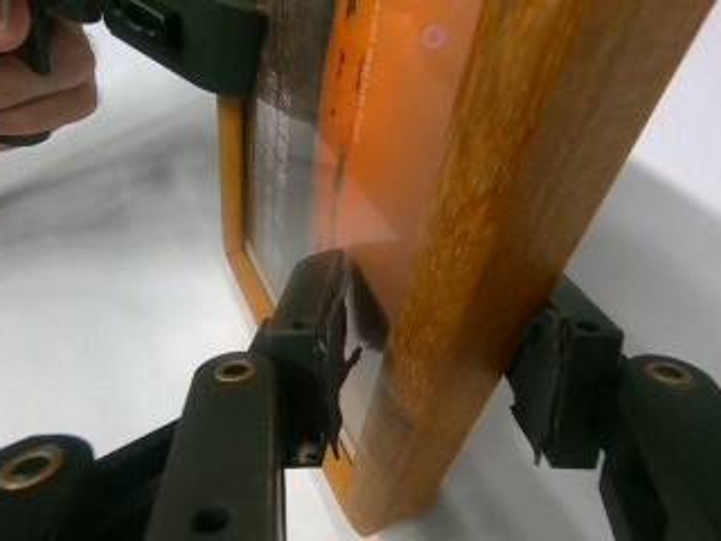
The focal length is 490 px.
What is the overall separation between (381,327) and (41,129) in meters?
0.180

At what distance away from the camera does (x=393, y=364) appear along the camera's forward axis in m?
0.080

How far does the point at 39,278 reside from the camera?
0.234 metres

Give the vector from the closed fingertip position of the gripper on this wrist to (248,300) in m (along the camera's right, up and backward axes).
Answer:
(-0.053, -0.005, -0.071)

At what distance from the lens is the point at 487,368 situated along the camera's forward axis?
0.266ft

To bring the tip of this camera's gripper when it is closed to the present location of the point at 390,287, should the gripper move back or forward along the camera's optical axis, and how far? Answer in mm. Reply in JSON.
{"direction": "back", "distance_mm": 30}

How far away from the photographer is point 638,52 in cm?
5.1

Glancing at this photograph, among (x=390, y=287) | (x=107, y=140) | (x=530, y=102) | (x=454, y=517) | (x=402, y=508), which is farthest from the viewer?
(x=107, y=140)

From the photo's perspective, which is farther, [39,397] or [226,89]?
[39,397]

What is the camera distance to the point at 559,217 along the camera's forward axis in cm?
6.4

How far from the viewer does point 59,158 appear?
293 mm

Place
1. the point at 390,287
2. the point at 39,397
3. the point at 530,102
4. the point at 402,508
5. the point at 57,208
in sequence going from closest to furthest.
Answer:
the point at 530,102
the point at 390,287
the point at 402,508
the point at 39,397
the point at 57,208

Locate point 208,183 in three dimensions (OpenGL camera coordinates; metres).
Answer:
(-0.075, 0.043, -0.243)

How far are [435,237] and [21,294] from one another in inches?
9.28

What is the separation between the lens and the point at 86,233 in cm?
24.4

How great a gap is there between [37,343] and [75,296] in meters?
0.024

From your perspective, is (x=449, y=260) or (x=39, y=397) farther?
(x=39, y=397)

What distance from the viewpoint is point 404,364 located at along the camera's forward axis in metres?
0.077

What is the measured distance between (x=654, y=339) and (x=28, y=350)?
0.777ft

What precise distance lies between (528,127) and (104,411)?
0.183 m

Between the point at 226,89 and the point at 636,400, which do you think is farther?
the point at 226,89

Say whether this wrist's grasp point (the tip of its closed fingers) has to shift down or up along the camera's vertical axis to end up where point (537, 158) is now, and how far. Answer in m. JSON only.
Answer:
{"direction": "up", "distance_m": 0.019}

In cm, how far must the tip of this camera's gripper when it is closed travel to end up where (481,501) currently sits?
6.4

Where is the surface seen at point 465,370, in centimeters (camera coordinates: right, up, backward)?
(1.7, -1.6, -7.7)

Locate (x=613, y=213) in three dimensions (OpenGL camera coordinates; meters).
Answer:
(0.092, 0.021, -0.174)

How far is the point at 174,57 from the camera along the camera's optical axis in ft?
0.419
